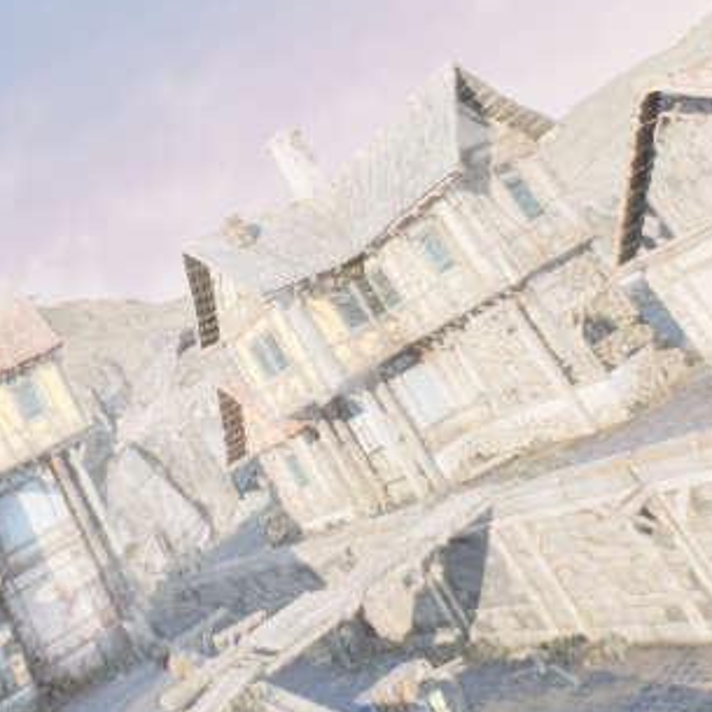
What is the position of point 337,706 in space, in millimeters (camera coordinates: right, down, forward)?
(-808, 9281, 22391)

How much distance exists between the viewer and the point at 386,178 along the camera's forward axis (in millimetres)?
22281

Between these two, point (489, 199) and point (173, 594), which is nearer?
point (489, 199)

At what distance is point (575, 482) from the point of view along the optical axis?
1695cm

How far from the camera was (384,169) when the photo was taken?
22472mm

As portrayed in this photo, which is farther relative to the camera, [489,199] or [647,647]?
[489,199]

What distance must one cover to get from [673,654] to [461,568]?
535cm

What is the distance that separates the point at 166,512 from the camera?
60.0m

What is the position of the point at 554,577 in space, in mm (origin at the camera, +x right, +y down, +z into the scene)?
(4023, 4604, 18492)

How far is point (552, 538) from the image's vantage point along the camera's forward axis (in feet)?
59.8

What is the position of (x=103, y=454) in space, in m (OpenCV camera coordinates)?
(-21.83, 8.34, 63.28)

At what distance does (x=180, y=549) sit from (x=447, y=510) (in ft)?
145

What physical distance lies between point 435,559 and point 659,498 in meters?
7.09

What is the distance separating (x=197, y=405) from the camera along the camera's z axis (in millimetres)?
62143

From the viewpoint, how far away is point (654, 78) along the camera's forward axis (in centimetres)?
1544

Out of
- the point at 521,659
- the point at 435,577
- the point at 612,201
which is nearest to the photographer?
the point at 521,659

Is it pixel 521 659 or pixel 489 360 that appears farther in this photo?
pixel 489 360

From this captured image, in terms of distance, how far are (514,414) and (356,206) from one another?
7557 mm

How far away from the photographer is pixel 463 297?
21.2 metres

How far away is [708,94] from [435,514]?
35.3 feet

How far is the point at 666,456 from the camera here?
50.5 feet

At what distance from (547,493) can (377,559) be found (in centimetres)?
398

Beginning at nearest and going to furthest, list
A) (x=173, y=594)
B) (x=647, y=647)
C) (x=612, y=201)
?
(x=647, y=647) < (x=173, y=594) < (x=612, y=201)
